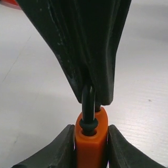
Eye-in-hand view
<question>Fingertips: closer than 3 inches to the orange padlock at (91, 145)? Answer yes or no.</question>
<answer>Yes</answer>
